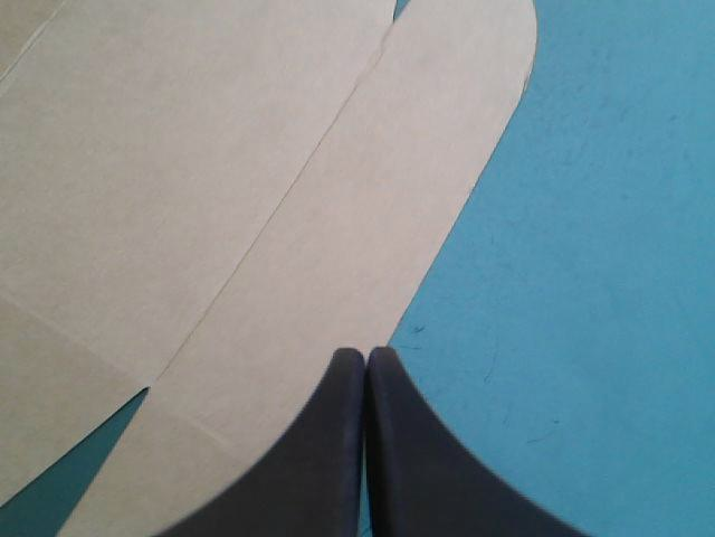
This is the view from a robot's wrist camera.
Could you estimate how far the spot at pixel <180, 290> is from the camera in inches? 12.2
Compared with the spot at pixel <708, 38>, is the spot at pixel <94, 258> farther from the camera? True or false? false
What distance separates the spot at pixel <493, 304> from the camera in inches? 12.8
